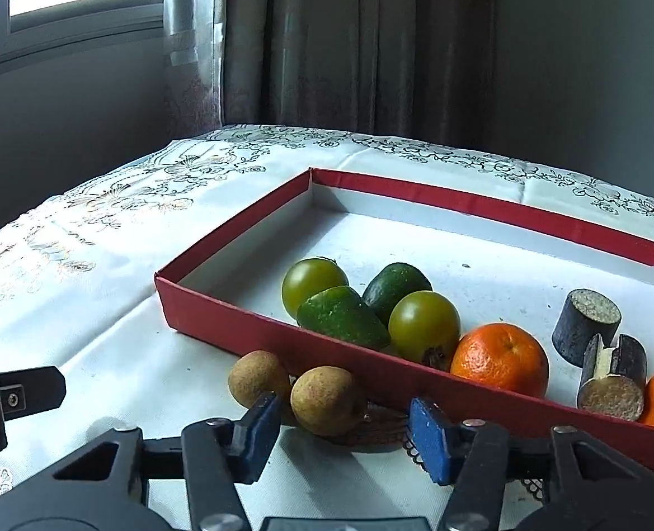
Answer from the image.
Seen from the camera, the spot at (x=107, y=380) lies at a depth of 0.184 m.
Taking depth into account, the spot at (x=107, y=380) and the spot at (x=608, y=191) are 0.563 m apart.
Measured from the camera, the spot at (x=232, y=451) is 0.087 m away.
Between the spot at (x=49, y=451) and the spot at (x=230, y=362), the object deeper in the scene is the spot at (x=230, y=362).
